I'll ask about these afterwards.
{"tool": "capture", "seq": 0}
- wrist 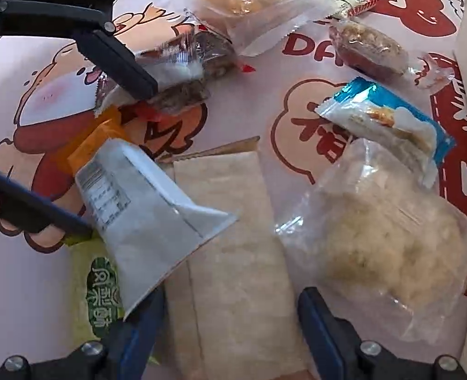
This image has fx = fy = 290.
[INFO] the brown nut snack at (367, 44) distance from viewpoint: 155mm
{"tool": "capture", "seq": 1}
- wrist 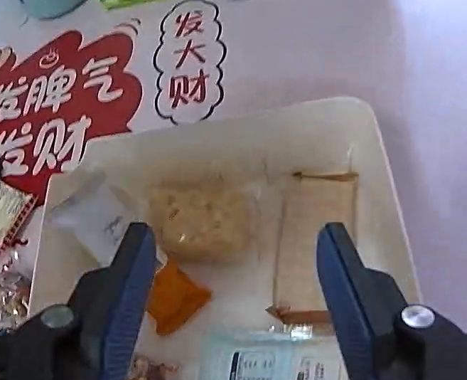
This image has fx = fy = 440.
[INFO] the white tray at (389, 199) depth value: 258mm
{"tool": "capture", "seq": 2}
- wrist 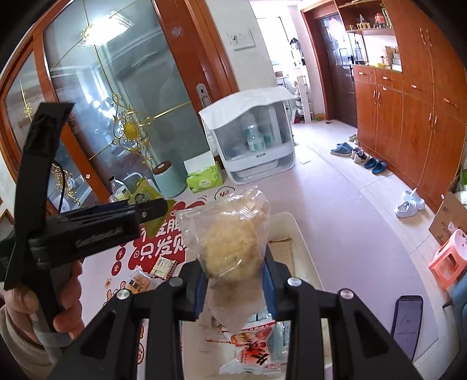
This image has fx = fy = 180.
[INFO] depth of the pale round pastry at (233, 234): 100mm
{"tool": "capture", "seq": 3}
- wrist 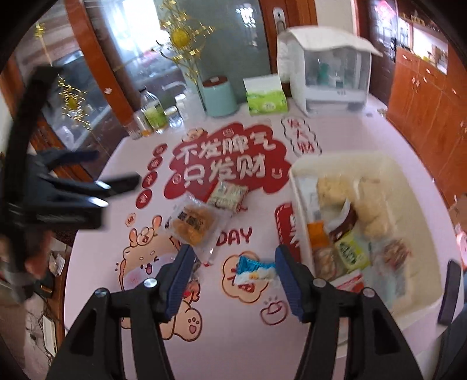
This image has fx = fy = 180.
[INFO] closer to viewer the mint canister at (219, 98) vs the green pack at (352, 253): The green pack
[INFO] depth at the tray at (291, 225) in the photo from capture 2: 371mm
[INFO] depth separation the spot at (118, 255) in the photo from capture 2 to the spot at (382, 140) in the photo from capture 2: 746mm
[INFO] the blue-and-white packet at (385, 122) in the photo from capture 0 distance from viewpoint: 128mm
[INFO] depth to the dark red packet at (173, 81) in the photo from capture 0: 158mm
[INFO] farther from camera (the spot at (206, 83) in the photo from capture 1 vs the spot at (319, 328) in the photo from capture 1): The spot at (206, 83) in the photo from capture 1
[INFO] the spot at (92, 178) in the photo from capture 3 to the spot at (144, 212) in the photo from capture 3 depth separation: 572mm
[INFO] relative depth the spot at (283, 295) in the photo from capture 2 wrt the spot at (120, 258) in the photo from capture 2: -473mm
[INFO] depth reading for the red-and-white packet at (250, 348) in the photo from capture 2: 195mm
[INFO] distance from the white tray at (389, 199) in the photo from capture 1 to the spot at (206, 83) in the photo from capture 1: 263mm
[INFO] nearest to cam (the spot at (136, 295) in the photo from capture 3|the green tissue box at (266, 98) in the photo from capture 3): The spot at (136, 295) in the photo from capture 3
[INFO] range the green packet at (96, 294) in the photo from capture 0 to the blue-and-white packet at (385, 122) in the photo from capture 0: 164mm
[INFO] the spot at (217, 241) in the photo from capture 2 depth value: 101mm
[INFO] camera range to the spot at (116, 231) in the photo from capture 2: 94mm
